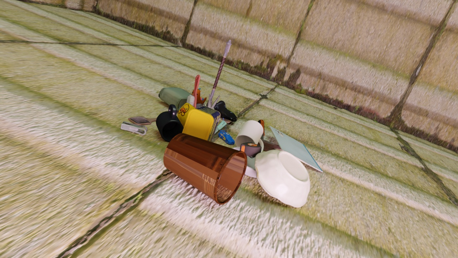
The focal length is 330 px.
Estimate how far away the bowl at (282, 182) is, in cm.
91.3
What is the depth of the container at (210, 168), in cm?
79.2
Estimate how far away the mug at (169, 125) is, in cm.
100.5
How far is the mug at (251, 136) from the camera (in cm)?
113.5
